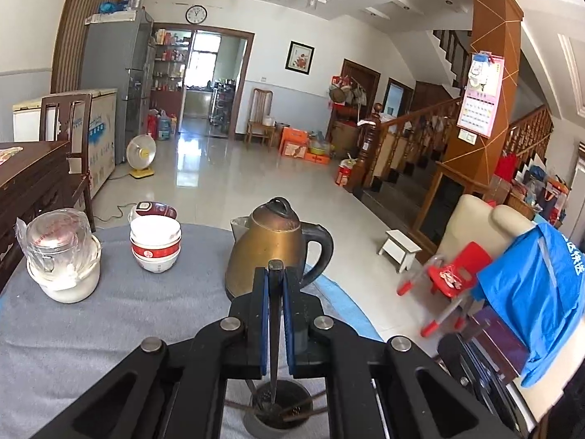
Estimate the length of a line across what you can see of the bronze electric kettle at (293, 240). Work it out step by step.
True size ≈ 20.3 cm
Endpoints: (231, 251), (330, 235)
Size in the image = sqrt((330 - 231)^2 + (251 - 235)^2) = 100 px
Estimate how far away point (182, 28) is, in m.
3.284
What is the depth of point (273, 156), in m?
4.029
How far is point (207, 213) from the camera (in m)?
2.036
